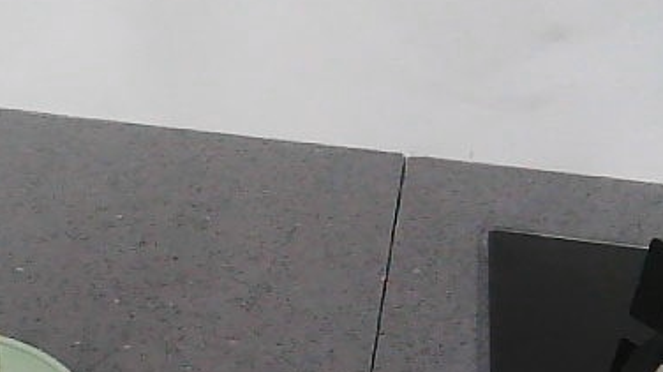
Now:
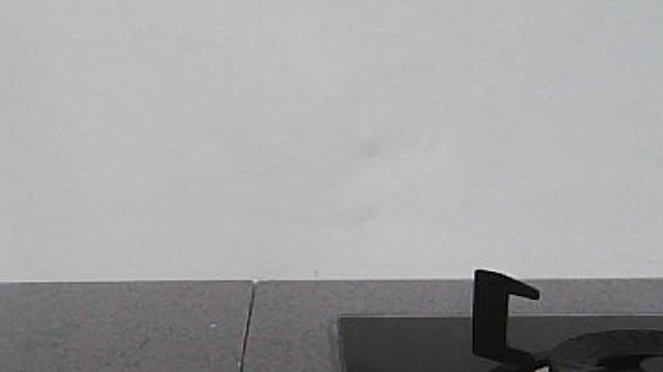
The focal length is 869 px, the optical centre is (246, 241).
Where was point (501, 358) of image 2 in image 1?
[659, 328]
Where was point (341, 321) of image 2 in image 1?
[491, 235]
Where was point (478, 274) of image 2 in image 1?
[654, 241]
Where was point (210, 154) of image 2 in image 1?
[378, 22]
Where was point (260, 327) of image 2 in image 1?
[407, 226]
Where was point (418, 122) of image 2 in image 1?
[618, 11]
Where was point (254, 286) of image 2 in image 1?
[404, 163]
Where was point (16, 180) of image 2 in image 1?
[174, 28]
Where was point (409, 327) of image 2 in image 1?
[564, 251]
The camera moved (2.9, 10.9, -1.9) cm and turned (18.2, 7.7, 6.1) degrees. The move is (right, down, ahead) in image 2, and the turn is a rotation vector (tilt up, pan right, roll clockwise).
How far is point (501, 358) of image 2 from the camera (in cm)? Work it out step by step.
In image 1: (659, 328)
Lens distortion: small
Without the rotation = (659, 328) rotated by (-18.2, -7.7, -6.1) degrees = (570, 571)
Disparity in y = 571 − 358 = 213 px
Pixels from centre = 571 − 241 = 330 px
Depth = (focal length × move down − pixels from centre × move ahead) ÷ disparity = (869 × 10.9 − 330 × (-1.9)) ÷ 213 = (9472.1 − (-627)) ÷ 213 = 10099.1 ÷ 213 = 47.4 cm
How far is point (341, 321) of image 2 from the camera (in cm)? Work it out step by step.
In image 1: (491, 235)
Lens distortion: small
Without the rotation = (491, 235) rotated by (-18.2, -7.7, -6.1) degrees = (389, 495)
Disparity in y = 495 − 321 = 174 px
Pixels from centre = 495 − 241 = 254 px
Depth = (focal length × move down − pixels from centre × move ahead) ÷ disparity = (869 × 10.9 − 254 × (-1.9)) ÷ 174 = (9472.1 − (-482.6)) ÷ 174 = 9954.7 ÷ 174 = 57.2 cm
